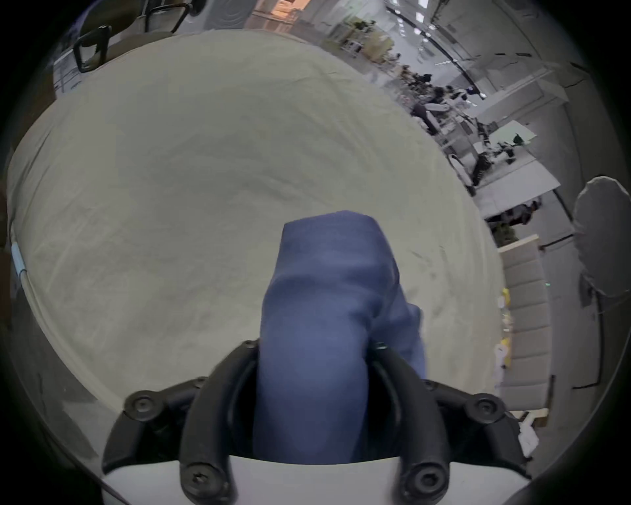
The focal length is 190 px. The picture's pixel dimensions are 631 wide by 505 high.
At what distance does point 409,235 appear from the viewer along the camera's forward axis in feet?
0.901

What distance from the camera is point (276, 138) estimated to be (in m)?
0.200

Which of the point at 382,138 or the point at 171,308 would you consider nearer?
the point at 171,308

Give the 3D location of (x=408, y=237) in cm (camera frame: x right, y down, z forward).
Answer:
(14.5, -2.5, 27.1)

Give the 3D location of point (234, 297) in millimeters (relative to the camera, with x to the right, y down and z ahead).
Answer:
(-63, 34, 133)

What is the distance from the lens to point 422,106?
2.462 m

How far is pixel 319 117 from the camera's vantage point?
258 millimetres

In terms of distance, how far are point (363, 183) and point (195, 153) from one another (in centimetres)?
21.9

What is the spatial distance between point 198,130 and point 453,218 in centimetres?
60.5

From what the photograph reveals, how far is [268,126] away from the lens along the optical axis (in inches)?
7.87

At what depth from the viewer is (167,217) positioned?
4.77 inches

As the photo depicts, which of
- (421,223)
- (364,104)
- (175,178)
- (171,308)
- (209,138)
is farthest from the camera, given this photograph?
(364,104)

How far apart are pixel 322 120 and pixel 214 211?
0.780 ft

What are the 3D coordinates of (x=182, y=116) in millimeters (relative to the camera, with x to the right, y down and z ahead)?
(-159, -164, 145)

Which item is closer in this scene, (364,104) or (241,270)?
(241,270)

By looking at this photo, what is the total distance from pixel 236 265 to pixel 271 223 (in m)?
0.051

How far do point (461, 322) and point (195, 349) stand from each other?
1.535ft

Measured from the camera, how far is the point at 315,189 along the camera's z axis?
204 mm

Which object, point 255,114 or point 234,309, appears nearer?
point 234,309

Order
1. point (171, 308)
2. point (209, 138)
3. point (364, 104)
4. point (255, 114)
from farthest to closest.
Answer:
1. point (364, 104)
2. point (255, 114)
3. point (209, 138)
4. point (171, 308)

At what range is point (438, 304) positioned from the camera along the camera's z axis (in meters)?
0.270

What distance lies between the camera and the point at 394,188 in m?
0.296

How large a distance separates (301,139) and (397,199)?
0.181 m
